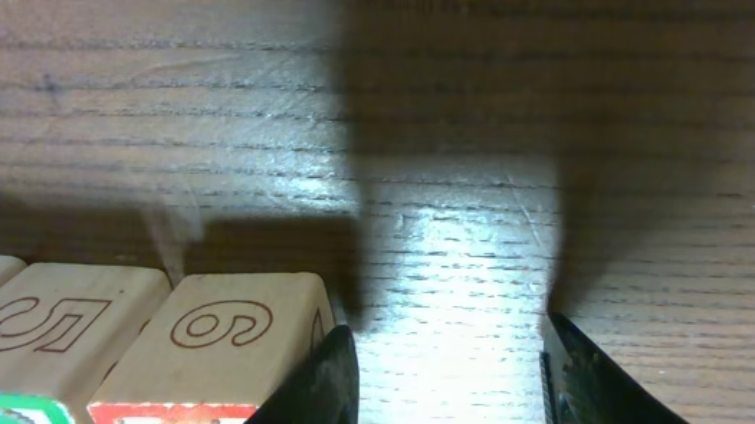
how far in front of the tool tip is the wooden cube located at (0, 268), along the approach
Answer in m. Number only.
0.007
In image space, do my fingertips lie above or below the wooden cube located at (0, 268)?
below
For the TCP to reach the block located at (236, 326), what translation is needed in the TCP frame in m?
left 0.035, up 0.014, back 0.007
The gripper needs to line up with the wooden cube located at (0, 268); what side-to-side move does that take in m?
left 0.089
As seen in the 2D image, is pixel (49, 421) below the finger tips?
yes
